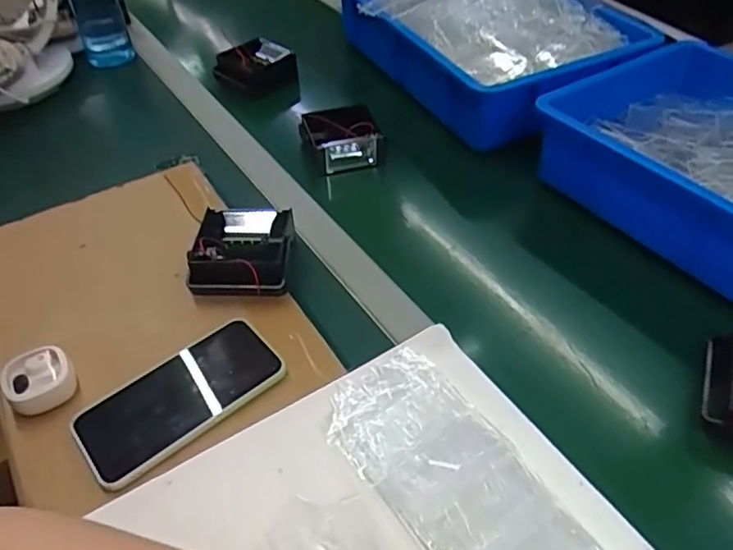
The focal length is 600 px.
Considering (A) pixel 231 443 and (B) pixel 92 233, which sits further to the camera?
(B) pixel 92 233

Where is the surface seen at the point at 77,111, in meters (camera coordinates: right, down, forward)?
(-0.415, -0.235, 0.867)

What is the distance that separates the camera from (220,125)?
2.596 ft

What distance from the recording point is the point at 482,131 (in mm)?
717

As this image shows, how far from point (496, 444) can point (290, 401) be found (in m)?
0.163

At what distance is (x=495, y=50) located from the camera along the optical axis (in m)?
0.761

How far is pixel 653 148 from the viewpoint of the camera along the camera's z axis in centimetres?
68.5

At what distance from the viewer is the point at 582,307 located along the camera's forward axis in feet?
2.642

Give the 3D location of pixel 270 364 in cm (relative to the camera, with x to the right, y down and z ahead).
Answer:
(-7.8, 7.3, 49.0)

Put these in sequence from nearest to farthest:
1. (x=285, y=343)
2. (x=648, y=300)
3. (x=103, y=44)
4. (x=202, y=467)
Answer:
1. (x=202, y=467)
2. (x=285, y=343)
3. (x=648, y=300)
4. (x=103, y=44)

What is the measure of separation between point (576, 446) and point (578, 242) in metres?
0.263

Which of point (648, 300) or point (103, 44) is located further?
point (103, 44)

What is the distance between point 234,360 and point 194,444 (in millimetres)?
76

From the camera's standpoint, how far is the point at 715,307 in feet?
2.177

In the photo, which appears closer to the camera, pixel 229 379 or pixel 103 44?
pixel 229 379

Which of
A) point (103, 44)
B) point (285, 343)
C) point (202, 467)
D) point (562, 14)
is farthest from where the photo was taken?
point (103, 44)

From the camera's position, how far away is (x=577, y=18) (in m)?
0.805

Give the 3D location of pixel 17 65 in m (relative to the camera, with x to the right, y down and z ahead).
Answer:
(-0.479, -0.288, 0.828)

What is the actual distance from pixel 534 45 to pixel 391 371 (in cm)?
51.2

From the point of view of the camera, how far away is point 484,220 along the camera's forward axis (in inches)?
31.28

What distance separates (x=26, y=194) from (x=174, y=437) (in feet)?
2.219

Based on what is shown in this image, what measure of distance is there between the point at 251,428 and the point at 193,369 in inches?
2.82

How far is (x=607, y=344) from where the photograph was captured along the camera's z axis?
808mm
